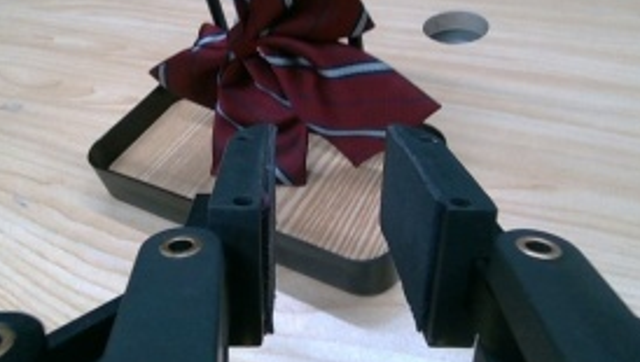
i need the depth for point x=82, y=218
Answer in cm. 31 centimetres
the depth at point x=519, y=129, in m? 0.31 metres
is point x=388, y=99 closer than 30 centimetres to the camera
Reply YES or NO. YES
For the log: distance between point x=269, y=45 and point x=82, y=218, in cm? 16 centimetres
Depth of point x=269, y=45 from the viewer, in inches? 10 inches
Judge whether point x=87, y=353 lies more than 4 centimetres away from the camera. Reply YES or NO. YES
